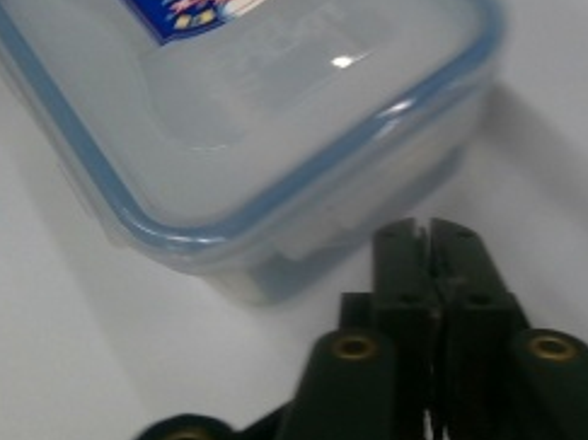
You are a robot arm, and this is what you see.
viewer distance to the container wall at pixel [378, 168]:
10 cm.
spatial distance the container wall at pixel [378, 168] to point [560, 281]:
6 cm.
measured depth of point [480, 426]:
7 cm.
